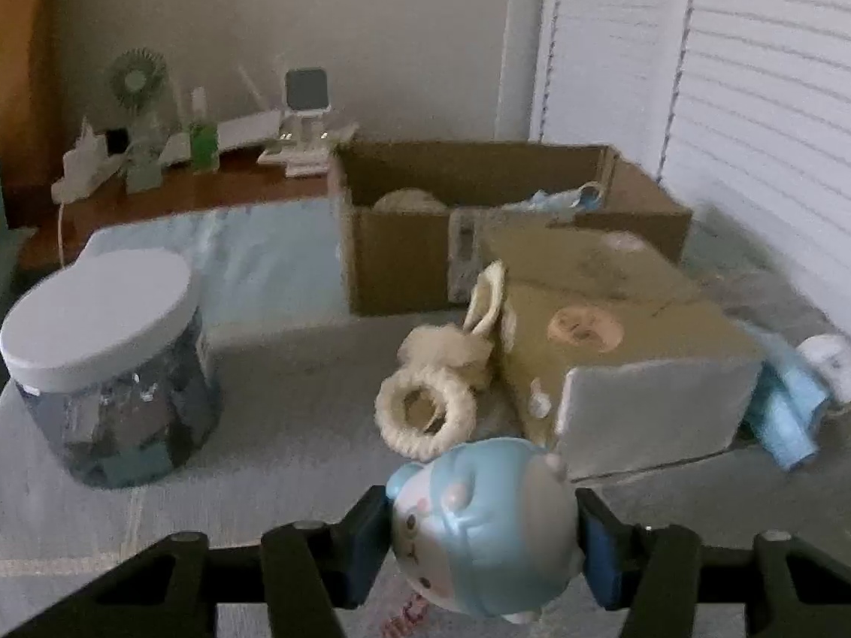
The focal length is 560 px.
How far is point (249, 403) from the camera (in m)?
0.259
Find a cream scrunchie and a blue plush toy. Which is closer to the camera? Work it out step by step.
Cream scrunchie: at (449, 406), depth ≈ 23.5 cm
Blue plush toy: at (483, 518), depth ≈ 11.7 cm
Compare the depths: 11.7 < 23.5
Closer: blue plush toy
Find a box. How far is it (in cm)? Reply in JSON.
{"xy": [404, 260], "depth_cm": 30.8}
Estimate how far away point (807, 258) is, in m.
0.406
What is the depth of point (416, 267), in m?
0.314
